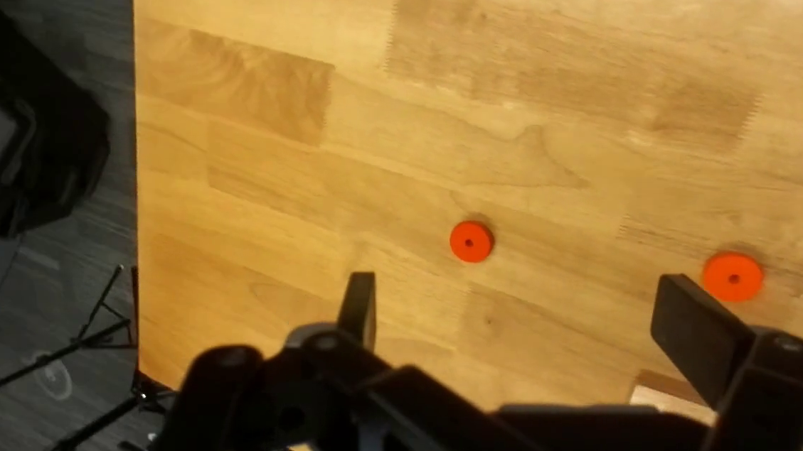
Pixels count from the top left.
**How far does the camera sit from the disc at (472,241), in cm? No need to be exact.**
44 centimeters

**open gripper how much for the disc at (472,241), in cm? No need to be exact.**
4 centimeters

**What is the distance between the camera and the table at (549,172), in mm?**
411 millimeters

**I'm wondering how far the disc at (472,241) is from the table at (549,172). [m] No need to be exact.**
0.09 meters

